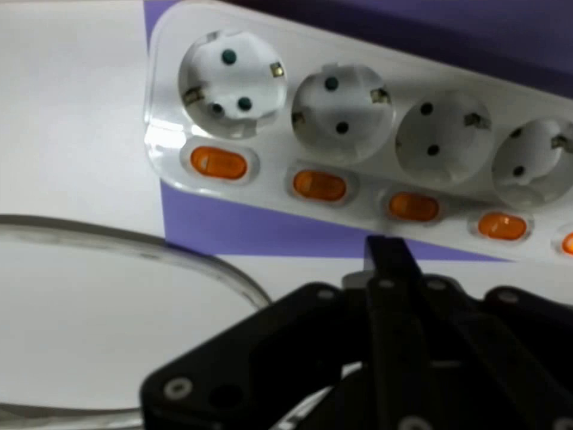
> I want the one farther from the camera, pixel (266, 211) or pixel (258, 341).
Pixel (266, 211).
> Could you estimate how far pixel (141, 303) is from the camera?
250 millimetres.
> How far away from the viewer does the long white power strip seen at (307, 157) sit?
174 millimetres.
> Find an unlit orange switch and give the pixel.
(319, 186)
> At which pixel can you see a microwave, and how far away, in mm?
Not visible.
